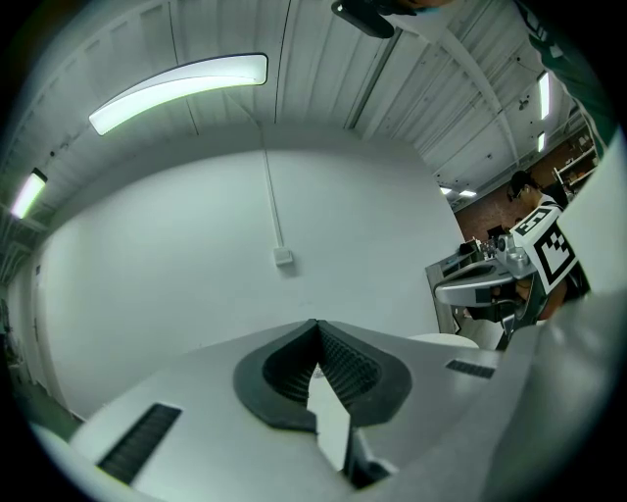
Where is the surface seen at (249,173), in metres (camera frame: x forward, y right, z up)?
(0.861, -0.428, 0.506)

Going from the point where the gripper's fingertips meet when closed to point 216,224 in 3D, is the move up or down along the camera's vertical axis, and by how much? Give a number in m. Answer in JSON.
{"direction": "up", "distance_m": 0.196}

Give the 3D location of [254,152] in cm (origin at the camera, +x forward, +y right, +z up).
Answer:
(92.0, -44.0, 71.2)

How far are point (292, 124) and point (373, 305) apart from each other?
161.9 centimetres

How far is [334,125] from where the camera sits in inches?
48.40

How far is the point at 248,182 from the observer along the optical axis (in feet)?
2.755

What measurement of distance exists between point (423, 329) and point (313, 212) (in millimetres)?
1113

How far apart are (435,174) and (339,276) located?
8.520 feet

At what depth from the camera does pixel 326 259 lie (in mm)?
813

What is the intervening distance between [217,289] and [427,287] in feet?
4.461

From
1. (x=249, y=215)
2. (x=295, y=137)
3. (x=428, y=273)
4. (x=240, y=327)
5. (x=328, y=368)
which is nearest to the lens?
(x=328, y=368)

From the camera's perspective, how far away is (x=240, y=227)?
752 mm

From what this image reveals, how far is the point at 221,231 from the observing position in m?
0.721

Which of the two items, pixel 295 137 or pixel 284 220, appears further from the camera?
pixel 295 137

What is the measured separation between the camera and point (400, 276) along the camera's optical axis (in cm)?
89.6

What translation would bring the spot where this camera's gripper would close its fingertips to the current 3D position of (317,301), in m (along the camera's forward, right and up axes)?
(0.626, 0.010, -0.215)

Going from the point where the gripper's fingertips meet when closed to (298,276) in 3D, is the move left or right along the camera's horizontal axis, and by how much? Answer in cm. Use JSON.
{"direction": "left", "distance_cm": 9.1}

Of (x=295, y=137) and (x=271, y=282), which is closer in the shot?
(x=271, y=282)

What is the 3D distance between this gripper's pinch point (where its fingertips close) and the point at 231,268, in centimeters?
71.5

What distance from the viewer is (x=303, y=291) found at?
73.4 cm

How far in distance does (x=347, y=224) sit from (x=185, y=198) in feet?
3.409

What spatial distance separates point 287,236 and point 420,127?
216.0 centimetres

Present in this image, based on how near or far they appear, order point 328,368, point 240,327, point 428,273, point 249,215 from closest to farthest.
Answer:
point 328,368 < point 240,327 < point 249,215 < point 428,273

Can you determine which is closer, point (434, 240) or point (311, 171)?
point (311, 171)

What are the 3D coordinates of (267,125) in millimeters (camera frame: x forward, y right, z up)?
(1047, -413, 1110)

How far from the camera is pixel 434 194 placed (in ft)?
4.316

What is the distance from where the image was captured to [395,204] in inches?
42.48
